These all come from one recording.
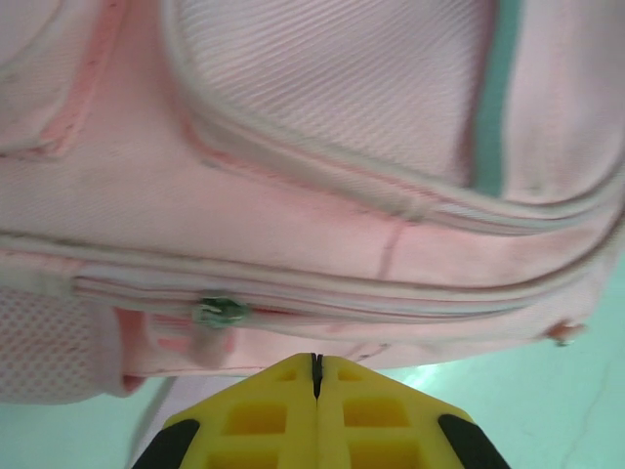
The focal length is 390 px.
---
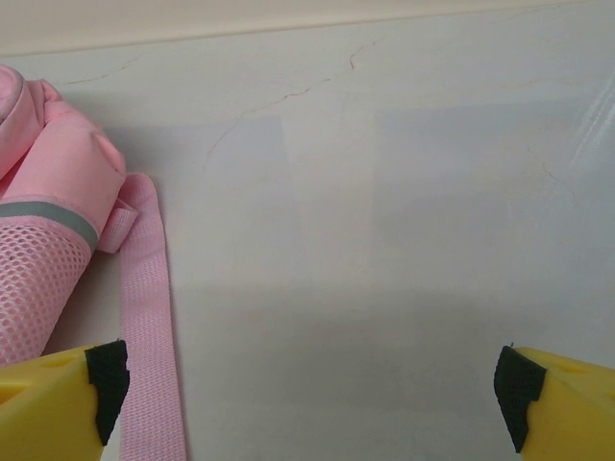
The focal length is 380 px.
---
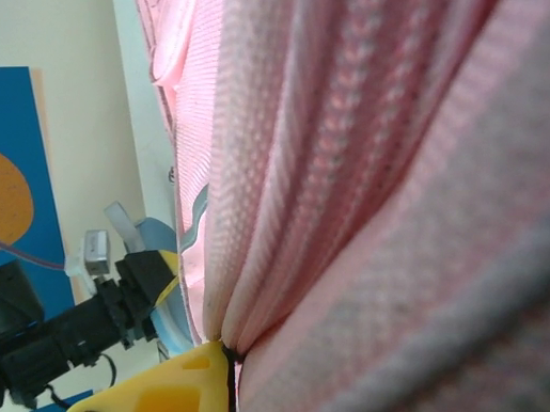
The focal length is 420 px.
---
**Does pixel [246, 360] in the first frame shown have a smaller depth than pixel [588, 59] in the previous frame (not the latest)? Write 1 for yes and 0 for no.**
1

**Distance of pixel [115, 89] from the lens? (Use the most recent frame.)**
67.8 centimeters

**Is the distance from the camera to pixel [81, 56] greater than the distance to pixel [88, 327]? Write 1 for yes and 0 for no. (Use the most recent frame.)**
1

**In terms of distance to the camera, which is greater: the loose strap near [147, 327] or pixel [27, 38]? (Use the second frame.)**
pixel [27, 38]

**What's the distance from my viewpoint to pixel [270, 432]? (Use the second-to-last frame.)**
14.7 centimeters

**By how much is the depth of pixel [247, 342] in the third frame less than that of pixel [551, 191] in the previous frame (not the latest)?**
12.3 centimeters

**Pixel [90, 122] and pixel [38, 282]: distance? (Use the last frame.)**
26.9 centimeters

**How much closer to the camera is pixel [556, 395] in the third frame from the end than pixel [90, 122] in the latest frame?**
43.2 centimeters

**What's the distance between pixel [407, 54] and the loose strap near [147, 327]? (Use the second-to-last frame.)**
28.7 centimeters

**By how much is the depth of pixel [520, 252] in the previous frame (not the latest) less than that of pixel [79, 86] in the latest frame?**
46.6 centimeters

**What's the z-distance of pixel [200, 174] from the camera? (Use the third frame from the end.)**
11.2 centimeters

